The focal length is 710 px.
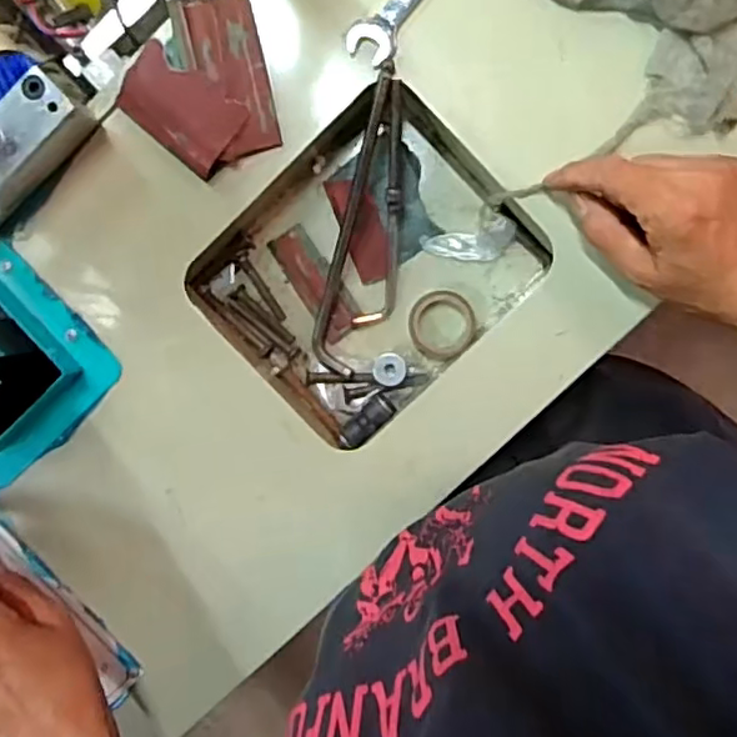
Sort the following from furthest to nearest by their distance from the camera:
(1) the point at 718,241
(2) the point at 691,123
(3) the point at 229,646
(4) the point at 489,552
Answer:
(3) the point at 229,646, (2) the point at 691,123, (1) the point at 718,241, (4) the point at 489,552

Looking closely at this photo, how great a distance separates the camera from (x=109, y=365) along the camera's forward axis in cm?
46.2

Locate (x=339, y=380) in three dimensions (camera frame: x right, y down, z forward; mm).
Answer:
(-21, 8, 501)

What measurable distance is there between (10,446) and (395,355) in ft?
0.849

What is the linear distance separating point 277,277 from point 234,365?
7.9 cm

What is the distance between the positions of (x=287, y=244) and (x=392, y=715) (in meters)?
0.312

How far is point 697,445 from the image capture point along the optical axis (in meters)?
0.314

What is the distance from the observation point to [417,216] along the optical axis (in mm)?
495

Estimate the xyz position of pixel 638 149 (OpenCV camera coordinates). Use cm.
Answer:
(16.2, -13.1, 42.7)

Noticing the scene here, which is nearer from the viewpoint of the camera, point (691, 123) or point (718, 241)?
point (718, 241)

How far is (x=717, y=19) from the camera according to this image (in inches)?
15.79

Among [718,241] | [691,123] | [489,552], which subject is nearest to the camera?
[489,552]

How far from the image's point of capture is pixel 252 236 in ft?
1.643

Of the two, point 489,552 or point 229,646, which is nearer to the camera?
point 489,552

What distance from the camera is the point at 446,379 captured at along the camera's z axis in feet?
1.503

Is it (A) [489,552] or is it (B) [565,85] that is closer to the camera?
(A) [489,552]

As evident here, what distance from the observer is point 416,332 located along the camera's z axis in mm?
490

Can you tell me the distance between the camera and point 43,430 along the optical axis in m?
0.468

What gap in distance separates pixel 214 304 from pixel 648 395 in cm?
30.9

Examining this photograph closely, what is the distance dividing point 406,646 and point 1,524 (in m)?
0.300

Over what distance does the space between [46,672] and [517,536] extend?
27.7cm

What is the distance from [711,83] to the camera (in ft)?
1.389

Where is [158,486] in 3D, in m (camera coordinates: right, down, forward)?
(-0.137, 0.077, 0.464)
